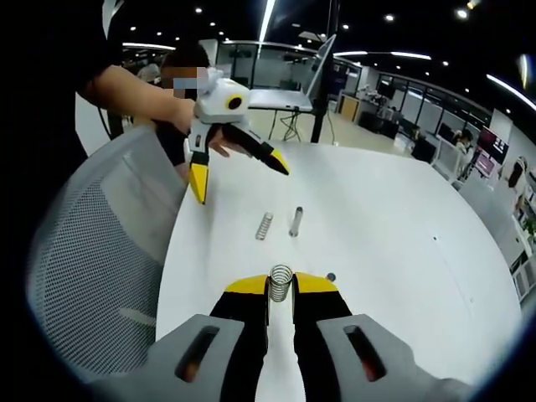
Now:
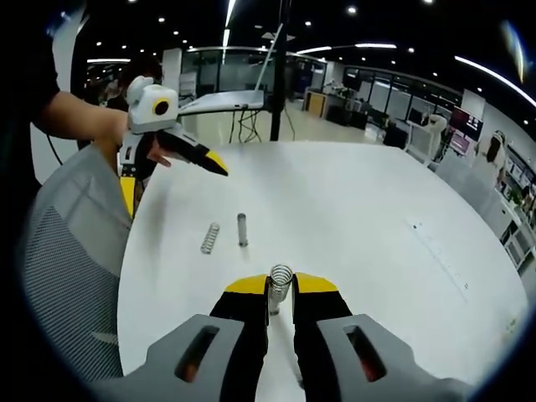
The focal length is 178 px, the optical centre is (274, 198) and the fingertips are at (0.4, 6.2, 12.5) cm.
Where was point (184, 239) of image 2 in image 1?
[239, 225]
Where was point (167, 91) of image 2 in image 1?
[242, 88]
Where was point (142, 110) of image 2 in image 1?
[214, 102]
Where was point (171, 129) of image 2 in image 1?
[238, 123]
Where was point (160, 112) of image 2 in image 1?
[233, 107]
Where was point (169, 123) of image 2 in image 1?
[238, 118]
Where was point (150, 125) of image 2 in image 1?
[220, 117]
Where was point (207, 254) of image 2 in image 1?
[261, 241]
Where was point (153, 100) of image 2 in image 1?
[227, 95]
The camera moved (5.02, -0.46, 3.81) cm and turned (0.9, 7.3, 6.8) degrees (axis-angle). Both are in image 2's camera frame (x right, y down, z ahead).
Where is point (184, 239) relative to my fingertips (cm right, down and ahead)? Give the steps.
In image 1: (239, 225)
Lens distortion: too large to triangulate
Estimated depth: about 25.3 cm
Right of the camera: about -14.4 cm
Down from the camera: about 6.7 cm
Offset = (right, down, depth) - fingertips = (-14.4, 6.7, 25.3) - (0.4, 6.2, 12.5) = (-14.8, 0.5, 12.8) cm
If I closed now, would that point be between the fingertips? no
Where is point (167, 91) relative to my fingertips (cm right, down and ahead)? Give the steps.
In image 1: (242, 88)
Lens distortion: too large to triangulate
Estimated depth: about 18.0 cm
Right of the camera: about -14.7 cm
Down from the camera: about -14.7 cm
Offset = (right, down, depth) - fingertips = (-14.7, -14.7, 18.0) - (0.4, 6.2, 12.5) = (-15.1, -20.9, 5.5) cm
If I closed now, would that point be between the fingertips? no
